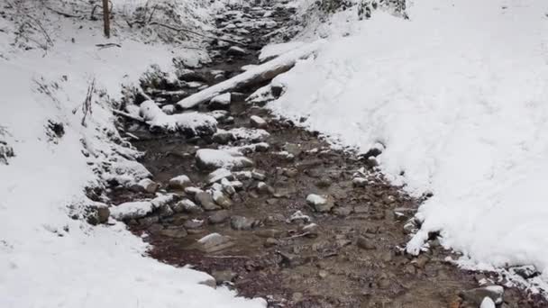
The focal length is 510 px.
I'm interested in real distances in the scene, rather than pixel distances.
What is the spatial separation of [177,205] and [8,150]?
7.76ft

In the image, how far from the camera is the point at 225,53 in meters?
15.0

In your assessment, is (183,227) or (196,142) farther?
(196,142)

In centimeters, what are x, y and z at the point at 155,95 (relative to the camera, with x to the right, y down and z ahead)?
(-279, -137, 1197)

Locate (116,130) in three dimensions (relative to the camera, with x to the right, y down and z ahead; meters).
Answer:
(-3.02, -0.46, 9.76)

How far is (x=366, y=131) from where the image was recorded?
31.0ft

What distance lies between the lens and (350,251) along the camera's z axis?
653 centimetres

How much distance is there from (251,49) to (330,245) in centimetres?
964

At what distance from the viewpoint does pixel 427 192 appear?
754 centimetres

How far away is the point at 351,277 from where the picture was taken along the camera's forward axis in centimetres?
599

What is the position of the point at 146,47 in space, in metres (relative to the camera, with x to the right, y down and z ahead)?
(-3.40, -2.85, 13.58)

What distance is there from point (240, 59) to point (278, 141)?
210 inches

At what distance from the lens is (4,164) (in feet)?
21.1

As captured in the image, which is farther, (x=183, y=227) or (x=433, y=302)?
(x=183, y=227)

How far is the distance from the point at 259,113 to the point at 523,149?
216 inches

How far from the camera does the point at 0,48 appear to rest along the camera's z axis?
954cm

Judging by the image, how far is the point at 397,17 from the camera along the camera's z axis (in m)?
12.3

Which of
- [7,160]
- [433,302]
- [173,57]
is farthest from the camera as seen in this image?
[173,57]

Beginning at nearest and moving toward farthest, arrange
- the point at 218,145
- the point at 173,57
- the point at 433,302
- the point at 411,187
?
1. the point at 433,302
2. the point at 411,187
3. the point at 218,145
4. the point at 173,57

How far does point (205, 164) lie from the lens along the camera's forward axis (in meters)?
8.80

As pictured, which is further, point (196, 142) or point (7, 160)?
point (196, 142)

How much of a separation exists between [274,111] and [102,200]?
15.5 ft

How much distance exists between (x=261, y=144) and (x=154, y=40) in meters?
6.40
